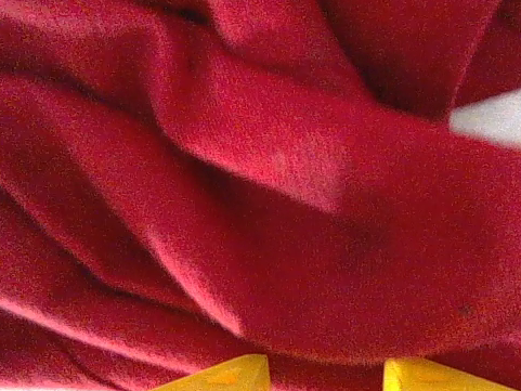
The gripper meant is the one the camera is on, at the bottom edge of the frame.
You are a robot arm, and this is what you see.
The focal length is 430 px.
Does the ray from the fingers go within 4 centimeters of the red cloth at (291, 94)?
no
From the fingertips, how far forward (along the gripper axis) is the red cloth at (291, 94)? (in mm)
13 millimeters
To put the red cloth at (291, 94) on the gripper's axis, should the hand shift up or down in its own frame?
up
